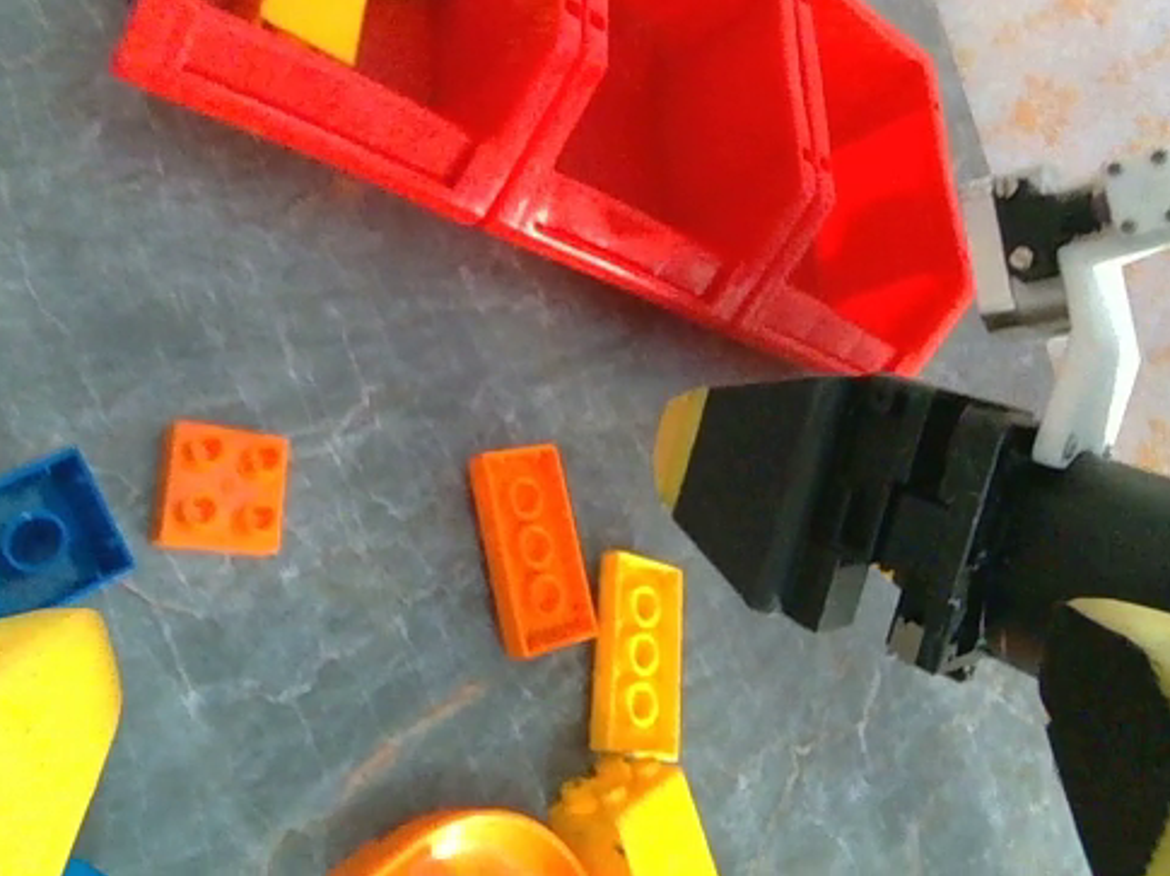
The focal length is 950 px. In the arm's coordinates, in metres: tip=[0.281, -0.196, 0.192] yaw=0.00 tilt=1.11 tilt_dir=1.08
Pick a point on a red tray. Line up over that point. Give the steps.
Red tray: pixel (355, 121)
Going straight down, the gripper lands at: (41, 722)
Error right in the image ≈ 0.040 m
Error up in the image ≈ 0.165 m
Image right, in the arm's axes = (cos(yaw), sin(yaw)) = (cos(0.00), sin(0.00)) = (1.000, 0.000)
Image up, in the arm's axes = (-sin(yaw), cos(yaw)) = (0.000, 1.000)
Move = error right * image right + error up * image up = 0.040 * (1.000, 0.000) + 0.165 * (0.000, 1.000) = (0.040, 0.165) m
Target = tip + move = (0.281, -0.196) + (0.040, 0.165) = (0.321, -0.031) m
Length of the move = sqrt(0.040^2 + 0.165^2) = 0.170 m
Lined up before moving (within 0.02 m)? 0.170 >= 0.02, so no
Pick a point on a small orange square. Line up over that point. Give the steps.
Small orange square: pixel (220, 486)
Going straight down, the gripper lands at: (41, 722)
Error right in the image ≈ 0.028 m
Error up in the image ≈ 0.058 m
Image right, in the arm's axes = (cos(yaw), sin(yaw)) = (cos(0.00), sin(0.00)) = (1.000, 0.000)
Image up, in the arm's axes = (-sin(yaw), cos(yaw)) = (0.000, 1.000)
Move = error right * image right + error up * image up = 0.028 * (1.000, 0.000) + 0.058 * (0.000, 1.000) = (0.028, 0.058) m
Target = tip + move = (0.281, -0.196) + (0.028, 0.058) = (0.309, -0.138) m
Length of the move = sqrt(0.028^2 + 0.058^2) = 0.064 m
Lined up before moving (within 0.02 m)? 0.064 >= 0.02, so no
